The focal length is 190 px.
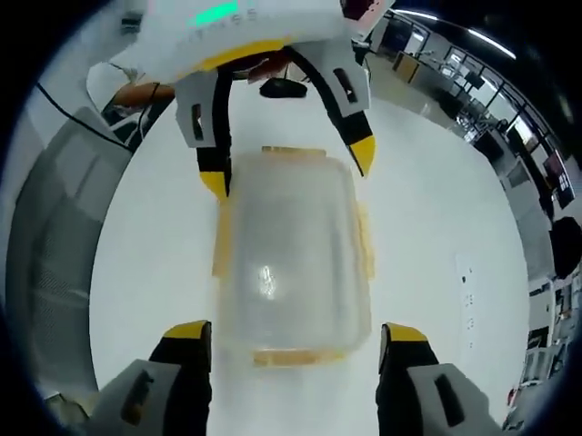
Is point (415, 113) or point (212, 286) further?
point (415, 113)

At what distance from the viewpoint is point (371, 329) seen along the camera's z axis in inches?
7.24

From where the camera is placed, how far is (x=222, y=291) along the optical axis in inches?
7.18

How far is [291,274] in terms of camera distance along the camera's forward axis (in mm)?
194

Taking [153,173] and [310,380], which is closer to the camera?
[310,380]

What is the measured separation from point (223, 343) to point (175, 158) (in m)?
0.272

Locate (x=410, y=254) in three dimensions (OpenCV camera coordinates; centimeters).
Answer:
(16.2, 3.1, 22.6)

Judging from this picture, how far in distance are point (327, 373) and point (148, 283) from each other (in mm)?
226

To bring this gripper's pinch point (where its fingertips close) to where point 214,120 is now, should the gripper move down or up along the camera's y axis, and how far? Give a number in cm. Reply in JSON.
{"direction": "up", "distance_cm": 12.8}

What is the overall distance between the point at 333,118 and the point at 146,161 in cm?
30.8

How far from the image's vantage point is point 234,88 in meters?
0.348

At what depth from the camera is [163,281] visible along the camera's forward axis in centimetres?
17.8

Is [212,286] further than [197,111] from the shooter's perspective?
Yes

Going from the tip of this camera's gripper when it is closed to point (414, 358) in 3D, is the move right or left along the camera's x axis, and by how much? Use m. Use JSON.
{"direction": "right", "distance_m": 0.043}

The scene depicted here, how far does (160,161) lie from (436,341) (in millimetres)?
501

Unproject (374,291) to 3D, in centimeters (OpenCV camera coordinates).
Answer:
(9.5, 6.9, 20.2)

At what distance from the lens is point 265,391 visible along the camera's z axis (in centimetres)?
14.7

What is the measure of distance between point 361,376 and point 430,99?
194.85 inches

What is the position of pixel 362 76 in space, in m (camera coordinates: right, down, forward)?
(0.041, -0.092, 0.079)

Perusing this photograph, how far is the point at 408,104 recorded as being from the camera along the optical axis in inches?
82.11

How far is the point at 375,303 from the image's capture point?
0.196 m

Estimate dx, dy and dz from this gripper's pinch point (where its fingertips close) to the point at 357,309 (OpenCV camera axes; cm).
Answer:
(6.0, 2.9, 6.1)

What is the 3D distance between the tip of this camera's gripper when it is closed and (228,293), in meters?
0.094

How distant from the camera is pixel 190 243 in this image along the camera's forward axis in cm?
19.9

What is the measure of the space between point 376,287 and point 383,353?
0.438 ft

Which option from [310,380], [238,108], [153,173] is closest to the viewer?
[310,380]

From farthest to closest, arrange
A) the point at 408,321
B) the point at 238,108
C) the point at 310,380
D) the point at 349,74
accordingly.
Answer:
the point at 238,108, the point at 408,321, the point at 310,380, the point at 349,74
